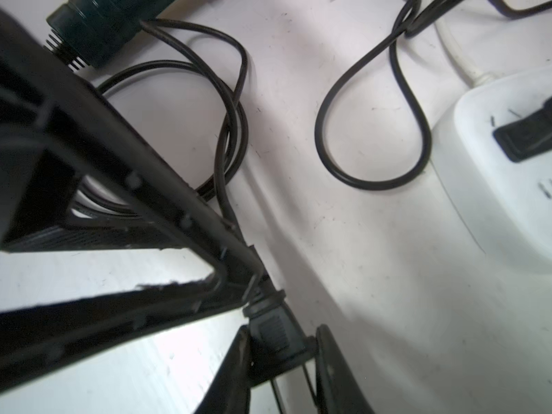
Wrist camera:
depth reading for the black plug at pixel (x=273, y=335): 8 centimeters
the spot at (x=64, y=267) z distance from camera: 14 centimeters
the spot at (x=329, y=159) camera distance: 14 centimeters
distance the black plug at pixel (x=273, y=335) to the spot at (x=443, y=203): 12 centimeters
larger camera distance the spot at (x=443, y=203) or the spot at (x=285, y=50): the spot at (x=285, y=50)
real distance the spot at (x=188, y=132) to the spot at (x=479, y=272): 19 centimeters
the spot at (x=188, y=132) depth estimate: 16 centimeters
